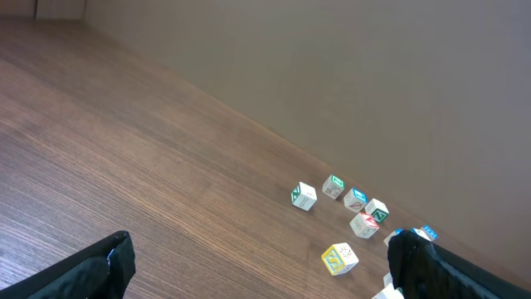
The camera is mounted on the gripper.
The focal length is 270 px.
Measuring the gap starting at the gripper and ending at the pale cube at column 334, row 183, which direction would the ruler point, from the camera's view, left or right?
right
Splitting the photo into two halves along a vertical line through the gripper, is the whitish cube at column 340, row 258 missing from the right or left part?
left
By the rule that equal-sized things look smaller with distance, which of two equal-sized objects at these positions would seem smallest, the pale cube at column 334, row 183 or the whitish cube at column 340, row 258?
the pale cube
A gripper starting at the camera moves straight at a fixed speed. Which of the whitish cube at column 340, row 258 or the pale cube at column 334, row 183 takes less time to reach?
the whitish cube
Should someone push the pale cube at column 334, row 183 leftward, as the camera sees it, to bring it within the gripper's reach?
yes
